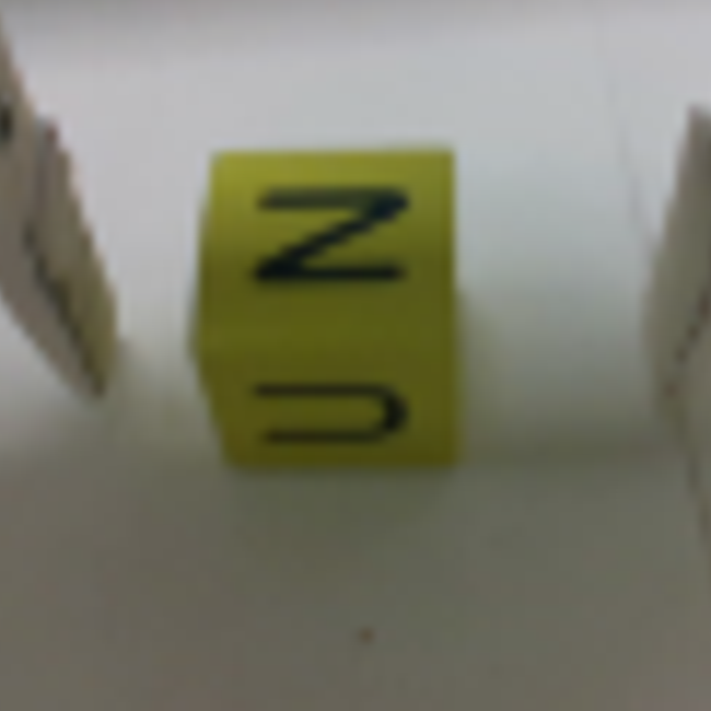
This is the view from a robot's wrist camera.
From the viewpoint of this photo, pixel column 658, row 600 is 17.1cm away.
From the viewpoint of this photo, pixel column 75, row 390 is 19.2cm away.
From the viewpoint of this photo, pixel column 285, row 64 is 22.8cm away.
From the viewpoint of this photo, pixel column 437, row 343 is 15.5cm away.
